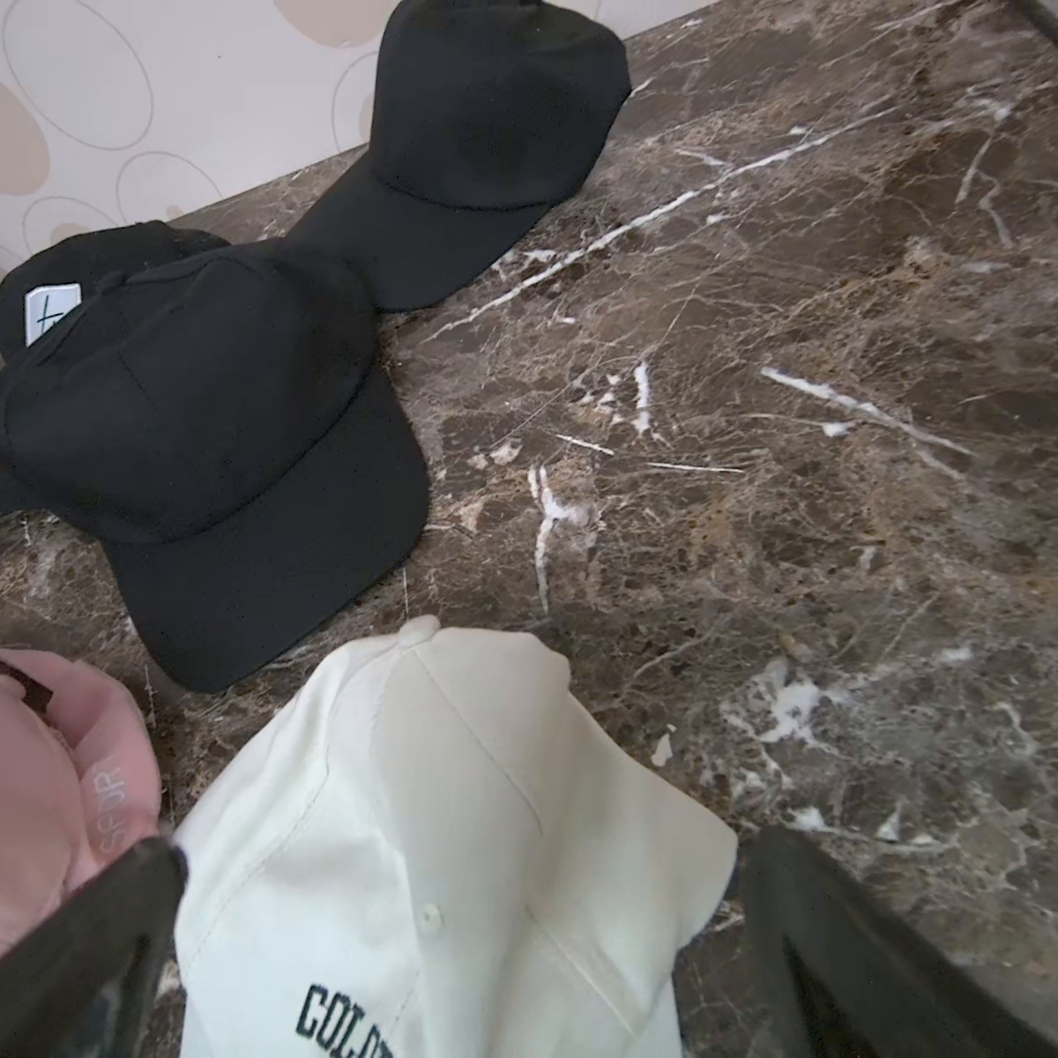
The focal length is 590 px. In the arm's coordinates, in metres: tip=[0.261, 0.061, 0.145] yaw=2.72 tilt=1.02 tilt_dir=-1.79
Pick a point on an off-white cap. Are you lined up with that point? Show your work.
Off-white cap: pixel (456, 883)
Spot straight below the gripper: (571, 880)
Error right in the picture: about -0.026 m
Error up in the picture: about -0.002 m
Picture right, in the arm's axes = (cos(yaw), sin(yaw)) = (cos(2.72), sin(2.72)) = (-0.912, 0.409)
Picture up, in the arm's axes = (-sin(yaw), cos(yaw)) = (-0.409, -0.912)
Move = error right * picture right + error up * picture up = -0.026 * (-0.912, 0.409) + (-0.002) * (-0.409, -0.912) = (0.025, -0.009) m
Target = tip + move = (0.261, 0.061) + (0.025, -0.009) = (0.286, 0.052) m
Length of the move = sqrt(0.025^2 + (-0.009)^2) = 0.027 m
Lined up (within 0.02 m)? 0.027 >= 0.02, so no
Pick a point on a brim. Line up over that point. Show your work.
Brim: pixel (227, 592)
Spot straight below the gripper: (571, 880)
Error right in the picture: about -0.163 m
Error up in the picture: about 0.114 m
Picture right, in the arm's axes = (cos(yaw), sin(yaw)) = (cos(2.72), sin(2.72)) = (-0.912, 0.409)
Picture up, in the arm's axes = (-sin(yaw), cos(yaw)) = (-0.409, -0.912)
Move = error right * picture right + error up * picture up = -0.163 * (-0.912, 0.409) + 0.114 * (-0.409, -0.912) = (0.102, -0.171) m
Target = tip + move = (0.261, 0.061) + (0.102, -0.171) = (0.363, -0.110) m
Length of the move = sqrt(0.102^2 + (-0.171)^2) = 0.199 m
Lined up already (within 0.02 m)? 0.199 >= 0.02, so no
